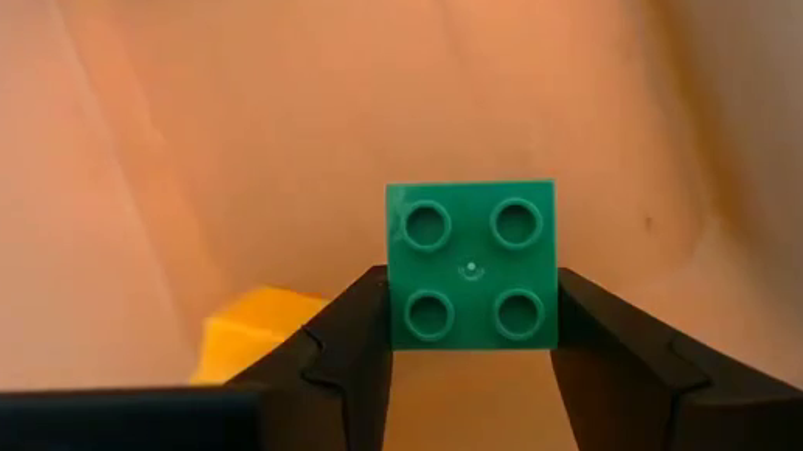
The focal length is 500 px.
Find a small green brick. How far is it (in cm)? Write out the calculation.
Pixel: (471, 230)
Edge pixels: (389, 268), (557, 264)
Span in the image = √((557 - 389)² + (268 - 264)²) = 168 px
True span ≈ 3.1 cm
Depth = focal length × true span / span in the image = 500 × 3.1 / 168 = 9.2 cm
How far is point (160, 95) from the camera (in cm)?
15.1
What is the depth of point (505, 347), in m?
0.090
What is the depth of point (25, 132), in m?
0.153
